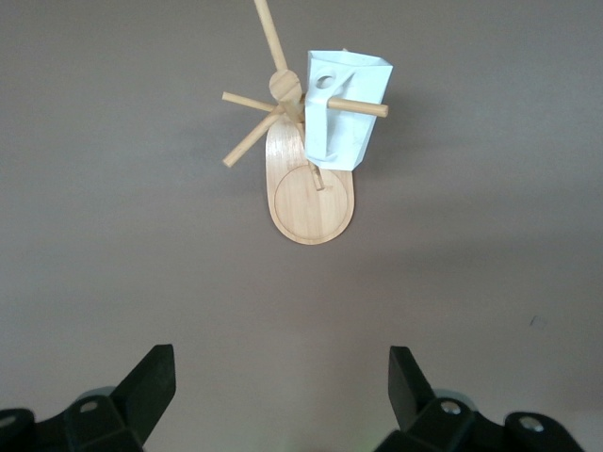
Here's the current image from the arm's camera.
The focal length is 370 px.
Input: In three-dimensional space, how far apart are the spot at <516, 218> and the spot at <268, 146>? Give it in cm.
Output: The estimated distance from the spot at <268, 146> to the spot at <516, 218> is 41.8 cm.
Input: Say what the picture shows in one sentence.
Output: The picture shows a robot gripper's view of a wooden peg stand with a pale blue cup-like object hanging on it, on a grey surface.
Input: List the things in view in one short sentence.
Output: There is a wooden peg stand, a pale blue cup-like object and two dark gripper fingers.
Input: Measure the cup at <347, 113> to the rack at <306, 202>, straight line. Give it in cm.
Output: The rack at <306, 202> lies at a distance from the cup at <347, 113> of about 26.7 cm.
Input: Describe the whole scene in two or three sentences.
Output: A light wooden stand with several pegs and a rounded base sits on a plain grey surface. A pale blue, angular cup-like object with a handle hangs from one of the pegs. Two dark gripper fingers reach in from the bottom corners.
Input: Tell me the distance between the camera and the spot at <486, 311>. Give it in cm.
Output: The depth of the spot at <486, 311> is 61.4 cm.
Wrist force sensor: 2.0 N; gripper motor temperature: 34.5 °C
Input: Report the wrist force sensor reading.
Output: 2.0 N
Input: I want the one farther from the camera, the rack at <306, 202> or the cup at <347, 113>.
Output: Seen from the camera, of the rack at <306, 202> and the cup at <347, 113> the further one is the rack.
